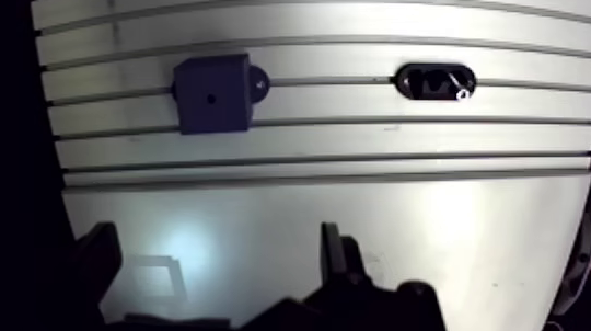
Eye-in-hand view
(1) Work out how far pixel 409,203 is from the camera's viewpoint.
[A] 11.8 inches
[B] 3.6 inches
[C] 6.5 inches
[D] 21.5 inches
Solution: [D] 21.5 inches
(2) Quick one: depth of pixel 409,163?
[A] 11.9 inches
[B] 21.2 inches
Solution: [B] 21.2 inches
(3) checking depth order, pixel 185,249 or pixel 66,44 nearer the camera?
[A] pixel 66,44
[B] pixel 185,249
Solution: [A] pixel 66,44
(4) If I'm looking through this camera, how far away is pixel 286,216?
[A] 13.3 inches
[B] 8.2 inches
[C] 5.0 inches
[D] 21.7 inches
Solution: [D] 21.7 inches
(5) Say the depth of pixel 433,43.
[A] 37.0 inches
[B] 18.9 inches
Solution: [B] 18.9 inches
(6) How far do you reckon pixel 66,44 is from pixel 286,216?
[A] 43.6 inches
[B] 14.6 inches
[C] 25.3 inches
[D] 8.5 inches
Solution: [B] 14.6 inches
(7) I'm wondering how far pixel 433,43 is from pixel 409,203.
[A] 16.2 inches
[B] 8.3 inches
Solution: [B] 8.3 inches
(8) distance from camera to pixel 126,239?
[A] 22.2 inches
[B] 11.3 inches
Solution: [A] 22.2 inches
